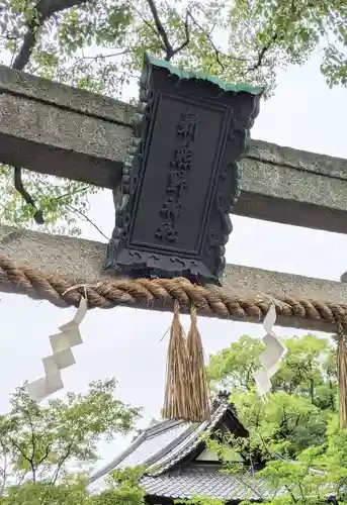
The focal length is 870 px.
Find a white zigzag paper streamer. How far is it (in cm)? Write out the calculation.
Position in the image: (59, 357)
Opposite edges: (36, 401), (86, 300)
Size in the image = sqrt((86 - 36)^2 + (401 - 300)^2) = 113 px
True size ≈ 43.5 cm
Depth = focal length * true size / size in the image = 870 * 43.5 / 113 = 334.9 cm
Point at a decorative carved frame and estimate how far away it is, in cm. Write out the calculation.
Position in the image: (218, 192)
Opposite edges: (159, 275), (207, 77)
Size in the image = sqrt((207 - 159)^2 + (275 - 77)^2) = 204 px
True size ≈ 87.0 cm
Depth = focal length * true size / size in the image = 870 * 87.0 / 204 = 371.0 cm
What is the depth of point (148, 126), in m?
3.73
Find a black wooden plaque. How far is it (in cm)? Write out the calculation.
Position in the image: (181, 178)
Opposite edges: (161, 275), (199, 79)
Size in the image = sqrt((199 - 161)^2 + (275 - 79)^2) = 200 px
True size ≈ 86.4 cm
Depth = focal length * true size / size in the image = 870 * 86.4 / 200 = 375.8 cm
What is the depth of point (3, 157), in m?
3.71
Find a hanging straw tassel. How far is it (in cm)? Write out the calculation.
Position in the image: (177, 374)
Opposite edges: (176, 301), (178, 418)
Size in the image = sqrt((178 - 176)^2 + (418 - 301)^2) = 117 px
True size ≈ 45.5 cm
Depth = focal length * true size / size in the image = 870 * 45.5 / 117 = 338.3 cm
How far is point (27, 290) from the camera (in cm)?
322.7
